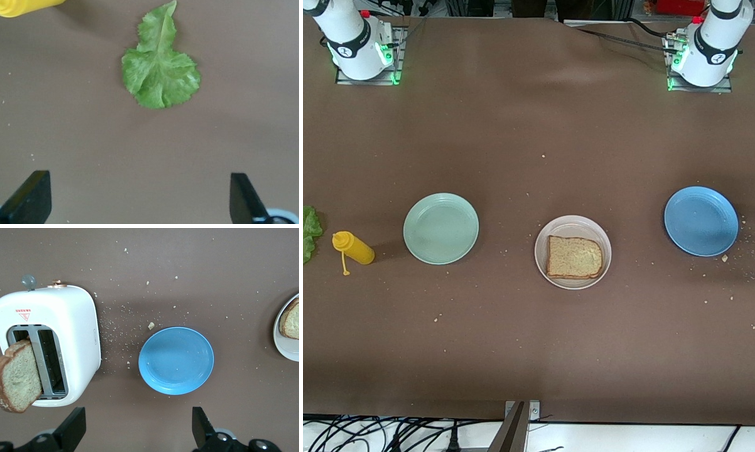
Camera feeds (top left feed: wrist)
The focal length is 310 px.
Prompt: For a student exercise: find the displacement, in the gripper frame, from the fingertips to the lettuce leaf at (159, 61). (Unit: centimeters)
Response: Right: 0.8 centimeters / up: 3.4 centimeters / forward: 31.1 centimeters.

